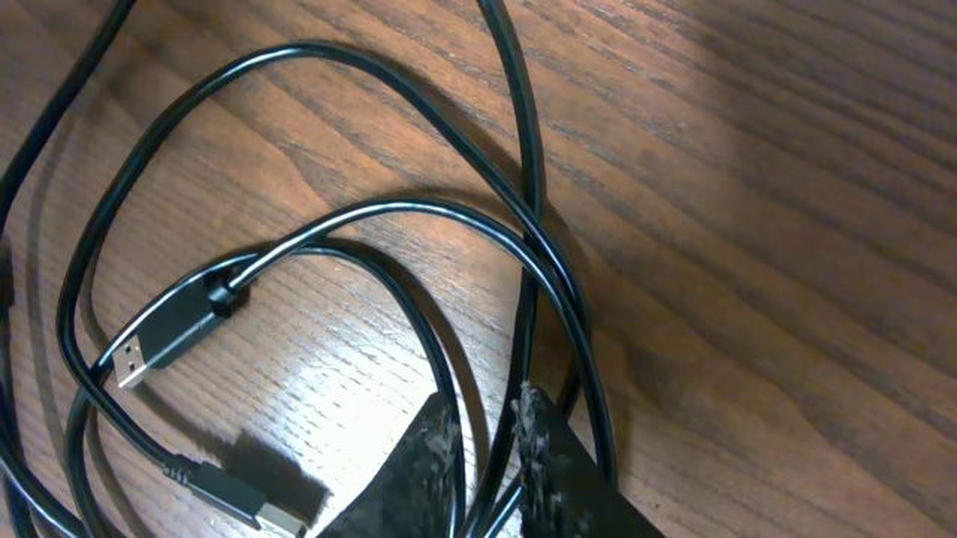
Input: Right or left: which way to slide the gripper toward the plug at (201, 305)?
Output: Left
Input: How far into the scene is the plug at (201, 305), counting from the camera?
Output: 13.7 cm
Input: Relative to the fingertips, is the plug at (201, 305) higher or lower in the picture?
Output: Higher
